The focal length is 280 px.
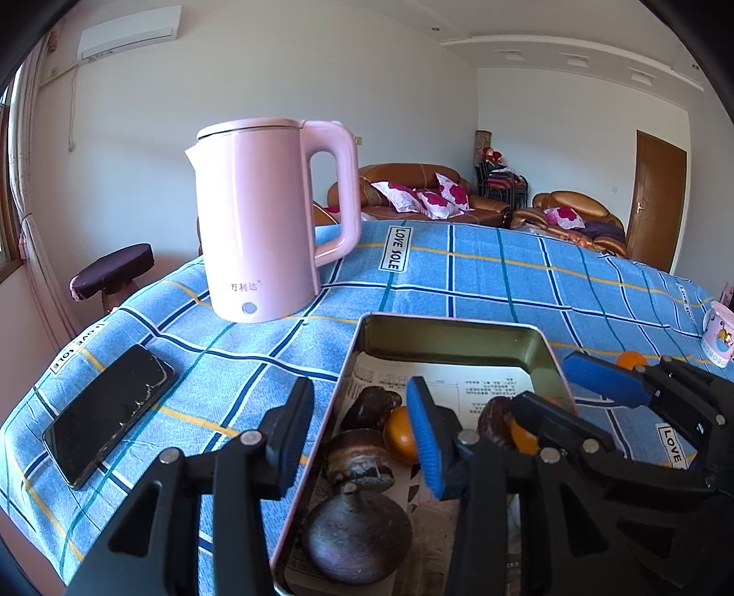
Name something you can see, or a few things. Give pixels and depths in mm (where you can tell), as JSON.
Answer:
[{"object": "metal tray", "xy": [450, 321], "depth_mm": 210}, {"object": "pink kettle", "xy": [262, 229], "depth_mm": 260}, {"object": "dark round fruit", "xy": [358, 537], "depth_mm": 74}, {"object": "brown-purple fruit", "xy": [360, 459], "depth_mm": 127}, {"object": "cup", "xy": [720, 335]}, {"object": "black phone", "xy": [108, 413]}]

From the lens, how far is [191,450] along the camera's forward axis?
150 millimetres

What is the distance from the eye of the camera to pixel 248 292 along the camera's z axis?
27.8cm

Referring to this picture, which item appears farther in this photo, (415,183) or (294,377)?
(415,183)

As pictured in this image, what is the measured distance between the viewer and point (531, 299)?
1.012 ft

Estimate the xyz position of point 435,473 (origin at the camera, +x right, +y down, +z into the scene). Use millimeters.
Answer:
(22, 46, 69)

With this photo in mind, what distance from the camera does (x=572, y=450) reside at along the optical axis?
70 mm

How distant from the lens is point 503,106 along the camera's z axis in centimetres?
300.1

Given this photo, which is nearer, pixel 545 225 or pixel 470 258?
pixel 470 258

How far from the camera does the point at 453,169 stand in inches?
133.75

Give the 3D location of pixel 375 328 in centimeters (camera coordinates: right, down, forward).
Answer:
(1.3, 1.2, 22.7)

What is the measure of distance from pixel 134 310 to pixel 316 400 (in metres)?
0.251

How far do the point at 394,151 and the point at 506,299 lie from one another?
2.965 meters

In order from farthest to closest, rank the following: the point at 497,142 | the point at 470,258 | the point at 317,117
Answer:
the point at 497,142 → the point at 317,117 → the point at 470,258

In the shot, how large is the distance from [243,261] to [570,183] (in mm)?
4344

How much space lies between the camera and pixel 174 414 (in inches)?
7.00

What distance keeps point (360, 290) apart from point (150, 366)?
25.4 cm

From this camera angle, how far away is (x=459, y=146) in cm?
334.1
